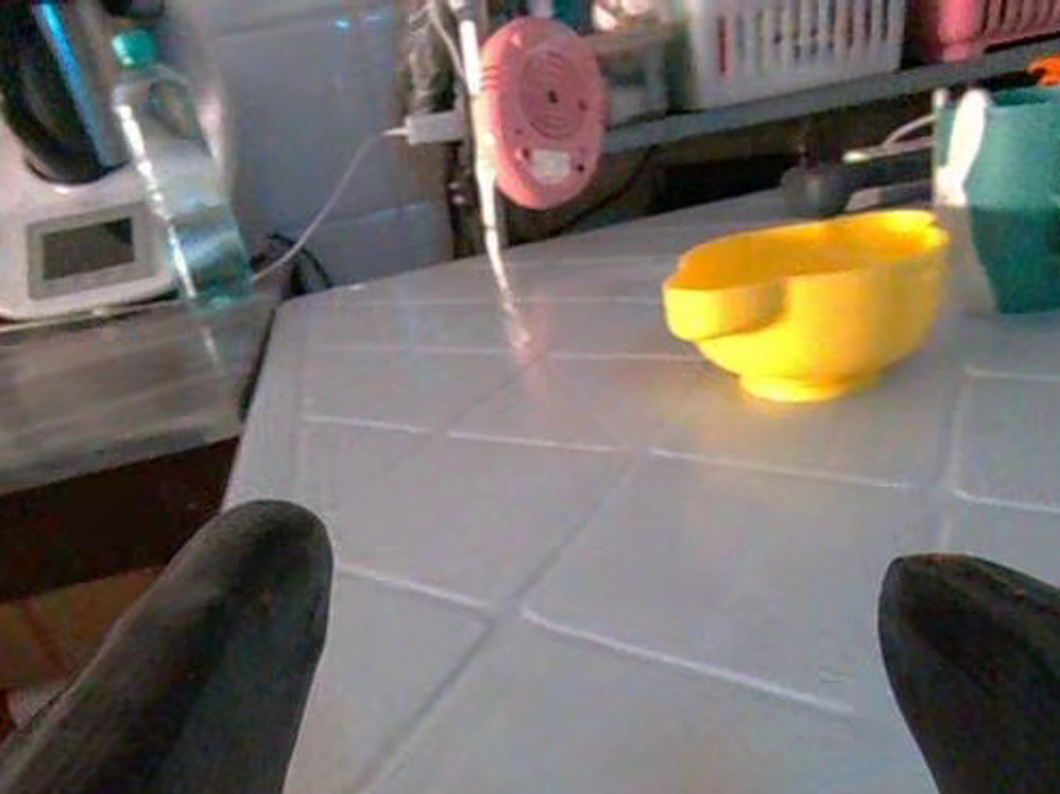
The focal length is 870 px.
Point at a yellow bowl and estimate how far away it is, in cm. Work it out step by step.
Location: (798, 308)
Edge pixels: (674, 332), (942, 291)
Apparent span = sqrt((942 - 674)**2 + (332 - 291)**2) = 271 px
Actual span ~ 10.3 cm
Distance = focal length * actual span / apparent span = 870 * 10.3 / 271 = 33.1 cm
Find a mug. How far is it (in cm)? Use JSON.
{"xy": [1031, 161], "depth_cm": 35.1}
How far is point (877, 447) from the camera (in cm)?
30.3
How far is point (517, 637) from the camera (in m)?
0.23
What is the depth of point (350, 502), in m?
0.34
